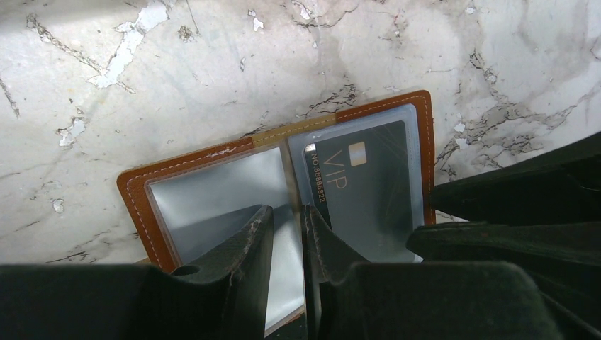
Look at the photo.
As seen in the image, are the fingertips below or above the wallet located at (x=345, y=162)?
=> The fingertips appear below the wallet located at (x=345, y=162) in the image.
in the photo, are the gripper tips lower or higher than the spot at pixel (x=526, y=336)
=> The gripper tips are higher in the photo.
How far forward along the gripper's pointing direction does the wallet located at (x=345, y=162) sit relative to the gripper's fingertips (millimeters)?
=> Approx. 21 millimeters.
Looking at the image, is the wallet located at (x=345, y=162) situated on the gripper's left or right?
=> Pretty sure it's right.
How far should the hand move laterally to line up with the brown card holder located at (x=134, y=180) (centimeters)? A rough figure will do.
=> Just about 6 centimeters to the left.
